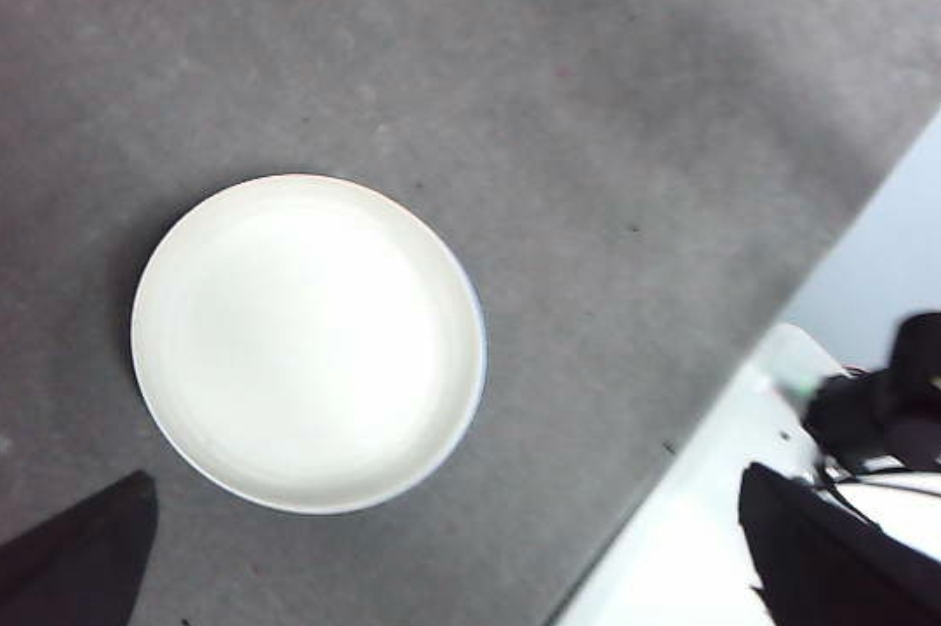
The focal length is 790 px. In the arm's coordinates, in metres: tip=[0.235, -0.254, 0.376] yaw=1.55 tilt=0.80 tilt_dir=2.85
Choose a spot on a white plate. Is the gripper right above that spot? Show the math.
White plate: pixel (308, 329)
Where the gripper would land: (287, 600)
Offset right in the image ≈ -0.001 m
Offset up in the image ≈ 0.153 m
Image right, in the arm's axes = (cos(yaw), sin(yaw)) = (cos(1.55), sin(1.55)) = (0.021, 1.000)
Image up, in the arm's axes = (-sin(yaw), cos(yaw)) = (-1.000, 0.021)
Move = offset right * image right + offset up * image up = -0.001 * (0.021, 1.000) + 0.153 * (-1.000, 0.021) = (-0.153, 0.002) m
Target = tip + move = (0.235, -0.254) + (-0.153, 0.002) = (0.082, -0.252) m
Length of the move = sqrt((-0.153)^2 + 0.002^2) = 0.153 m
Lined up (within 0.02 m)? 0.153 >= 0.02, so no
